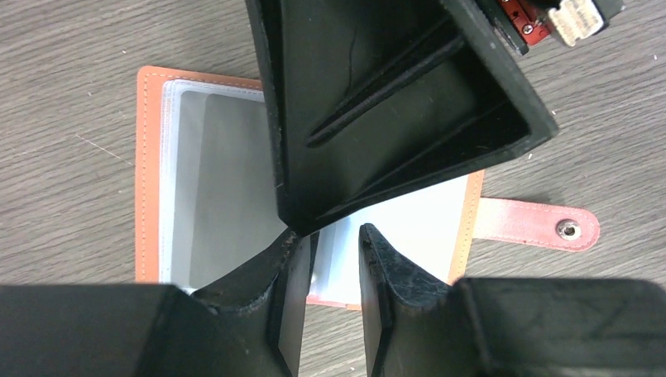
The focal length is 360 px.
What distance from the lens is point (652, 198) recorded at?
189 mm

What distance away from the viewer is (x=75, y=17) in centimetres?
14.5

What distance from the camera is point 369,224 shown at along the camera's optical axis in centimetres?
14.1

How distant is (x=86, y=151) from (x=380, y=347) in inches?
5.97

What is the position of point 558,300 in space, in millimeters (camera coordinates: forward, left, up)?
(33, -21, -11)

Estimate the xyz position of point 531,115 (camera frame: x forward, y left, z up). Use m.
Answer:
(0.062, -0.035, 0.013)

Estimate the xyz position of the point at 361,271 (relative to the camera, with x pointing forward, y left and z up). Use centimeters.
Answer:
(12.9, -1.0, -3.0)

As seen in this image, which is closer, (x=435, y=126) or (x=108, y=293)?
(x=108, y=293)

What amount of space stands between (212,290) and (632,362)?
7.2cm

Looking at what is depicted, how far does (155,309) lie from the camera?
34mm

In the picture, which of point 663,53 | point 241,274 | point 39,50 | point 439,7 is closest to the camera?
point 439,7

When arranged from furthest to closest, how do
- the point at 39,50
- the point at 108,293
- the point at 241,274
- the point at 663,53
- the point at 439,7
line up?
the point at 663,53 → the point at 39,50 → the point at 241,274 → the point at 439,7 → the point at 108,293

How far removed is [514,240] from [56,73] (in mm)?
227

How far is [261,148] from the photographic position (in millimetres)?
164

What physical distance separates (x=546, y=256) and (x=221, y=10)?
0.660 feet

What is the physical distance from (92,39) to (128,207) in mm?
72

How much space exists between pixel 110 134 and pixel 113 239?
0.05m

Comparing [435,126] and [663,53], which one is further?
[663,53]

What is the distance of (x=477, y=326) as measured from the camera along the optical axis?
33 millimetres

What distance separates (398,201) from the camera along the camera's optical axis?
6.87 inches

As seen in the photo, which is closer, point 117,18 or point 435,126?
point 435,126

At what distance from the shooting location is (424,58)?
0.07 m

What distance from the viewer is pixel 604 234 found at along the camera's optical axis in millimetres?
191
